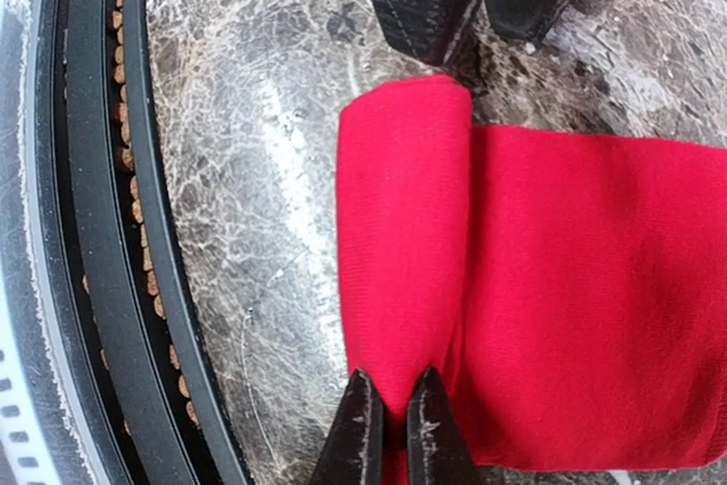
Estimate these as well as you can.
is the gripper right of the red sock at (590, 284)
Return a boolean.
false

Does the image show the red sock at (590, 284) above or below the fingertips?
above

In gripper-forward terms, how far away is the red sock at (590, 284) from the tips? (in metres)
around 0.020 m

